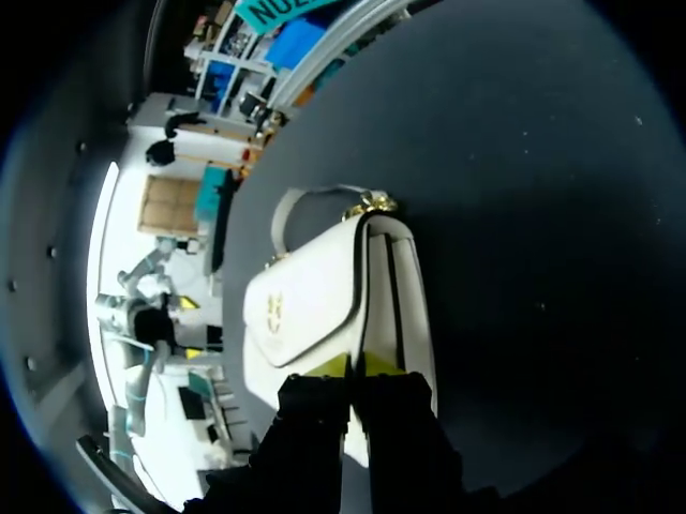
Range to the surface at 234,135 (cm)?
268.0 cm

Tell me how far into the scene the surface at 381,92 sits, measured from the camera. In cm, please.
17.5 cm

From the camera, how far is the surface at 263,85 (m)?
2.114 m

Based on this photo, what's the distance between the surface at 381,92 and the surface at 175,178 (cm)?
359.7 cm

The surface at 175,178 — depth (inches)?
92.8 in

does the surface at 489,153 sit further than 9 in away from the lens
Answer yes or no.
no

